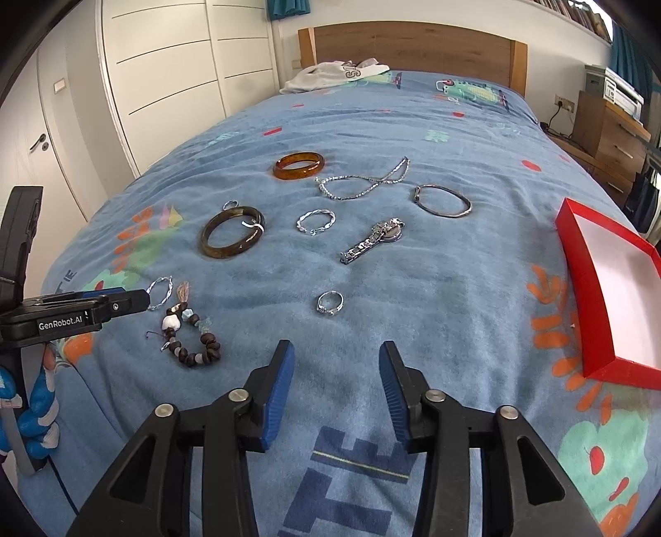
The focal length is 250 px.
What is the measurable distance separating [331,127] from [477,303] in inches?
18.90

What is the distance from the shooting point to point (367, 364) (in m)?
0.15

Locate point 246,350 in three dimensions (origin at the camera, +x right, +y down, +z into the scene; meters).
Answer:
(-0.063, 0.048, 0.167)

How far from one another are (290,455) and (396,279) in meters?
0.14

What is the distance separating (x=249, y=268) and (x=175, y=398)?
129 millimetres

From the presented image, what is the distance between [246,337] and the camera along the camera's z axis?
0.573 ft

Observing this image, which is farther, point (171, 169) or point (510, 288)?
point (171, 169)

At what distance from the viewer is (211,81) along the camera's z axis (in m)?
1.01

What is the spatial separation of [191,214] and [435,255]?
1.000 ft

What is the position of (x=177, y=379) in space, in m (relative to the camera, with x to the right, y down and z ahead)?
(-0.118, 0.073, 0.153)

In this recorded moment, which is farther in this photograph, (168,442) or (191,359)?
(191,359)

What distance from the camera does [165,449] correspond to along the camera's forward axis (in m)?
0.05

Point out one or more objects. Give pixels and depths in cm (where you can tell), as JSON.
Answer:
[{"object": "twisted silver ring", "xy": [315, 221]}, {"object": "beaded bracelet", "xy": [191, 334]}, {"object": "thin metal bangle", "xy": [443, 200]}, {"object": "white garment", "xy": [334, 74], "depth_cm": 106.6}, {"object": "dark green-brown bangle", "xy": [232, 231]}, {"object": "blue bedspread", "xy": [413, 136], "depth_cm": 41.5}]

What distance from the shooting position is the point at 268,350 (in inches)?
6.48

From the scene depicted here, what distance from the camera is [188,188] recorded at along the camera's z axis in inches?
13.79

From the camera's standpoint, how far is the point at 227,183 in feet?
1.09

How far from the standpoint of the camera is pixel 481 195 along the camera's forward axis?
265mm

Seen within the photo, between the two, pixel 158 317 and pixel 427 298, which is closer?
pixel 427 298
